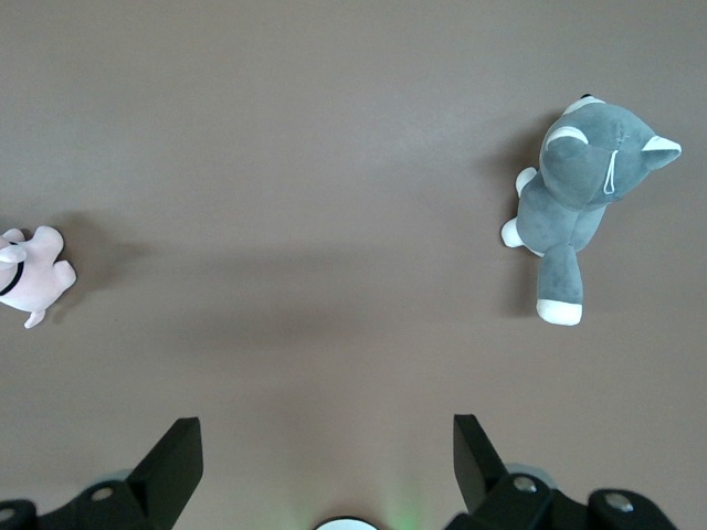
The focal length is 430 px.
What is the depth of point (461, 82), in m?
0.574
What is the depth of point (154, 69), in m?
0.583
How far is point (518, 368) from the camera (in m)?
0.651
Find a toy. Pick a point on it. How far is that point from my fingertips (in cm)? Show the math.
Where the fingertips would meet: pixel (328, 422), depth ≈ 16.4 cm
Toy: pixel (35, 281), depth ≈ 58.2 cm
Ahead = object depth - fingertip depth = 58.2 - 16.4 = 41.8 cm
Right of the fingertips ≈ -43.0 cm
Down from the fingertips ≈ -4.0 cm
Total distance = √(ahead² + right² + down²) = √(41.8² + (-43.0)² + (-4.0)²) = 60.1 cm
